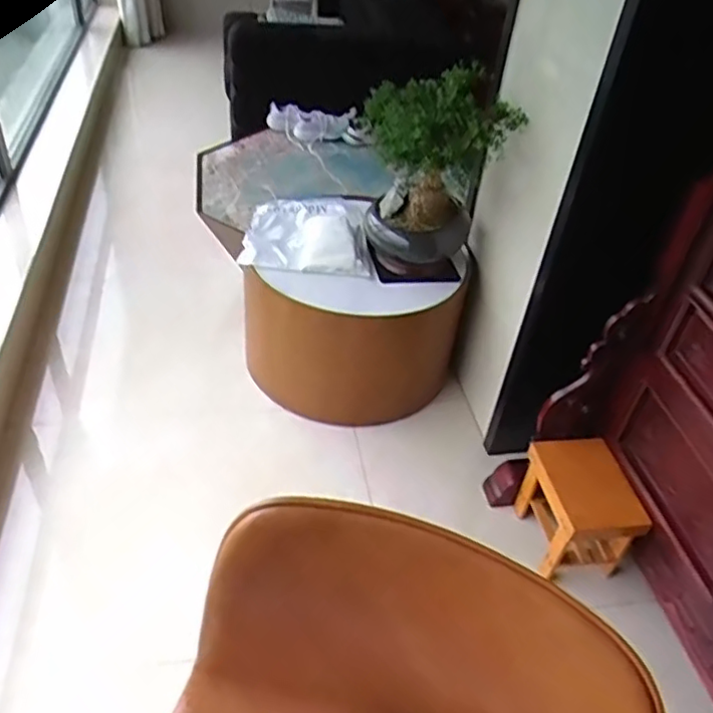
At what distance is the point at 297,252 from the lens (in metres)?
1.881

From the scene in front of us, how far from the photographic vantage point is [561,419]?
5.664 feet

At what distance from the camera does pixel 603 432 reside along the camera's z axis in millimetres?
1683

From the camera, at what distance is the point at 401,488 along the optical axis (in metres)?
1.894

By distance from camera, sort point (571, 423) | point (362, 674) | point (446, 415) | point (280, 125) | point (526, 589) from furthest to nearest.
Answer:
point (280, 125) > point (446, 415) > point (571, 423) > point (362, 674) > point (526, 589)

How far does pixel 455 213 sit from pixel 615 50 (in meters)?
0.758

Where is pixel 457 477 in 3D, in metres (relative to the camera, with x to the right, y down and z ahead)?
(0.295, 0.354, 1.899)

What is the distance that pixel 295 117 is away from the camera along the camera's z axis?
2748 mm

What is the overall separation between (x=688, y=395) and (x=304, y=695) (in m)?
1.175

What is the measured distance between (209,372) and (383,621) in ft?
6.931

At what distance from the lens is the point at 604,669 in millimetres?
400

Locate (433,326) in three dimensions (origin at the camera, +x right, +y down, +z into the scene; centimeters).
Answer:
(22.5, -8.7, 190.5)

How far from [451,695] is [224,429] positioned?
2.006m

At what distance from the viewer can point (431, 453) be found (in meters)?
1.941

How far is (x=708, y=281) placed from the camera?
1318 millimetres

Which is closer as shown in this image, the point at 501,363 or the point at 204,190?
the point at 501,363

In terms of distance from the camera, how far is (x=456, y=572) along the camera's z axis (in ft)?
1.437

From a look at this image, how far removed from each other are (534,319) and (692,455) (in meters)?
0.457

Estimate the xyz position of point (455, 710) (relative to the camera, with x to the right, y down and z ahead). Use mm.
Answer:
(75, 268, 492)

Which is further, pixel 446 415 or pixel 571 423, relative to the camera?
pixel 446 415

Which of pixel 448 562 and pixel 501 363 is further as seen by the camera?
pixel 501 363

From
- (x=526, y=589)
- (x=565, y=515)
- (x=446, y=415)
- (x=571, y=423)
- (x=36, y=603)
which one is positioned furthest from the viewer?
(x=36, y=603)

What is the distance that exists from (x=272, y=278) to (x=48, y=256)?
105.4 cm
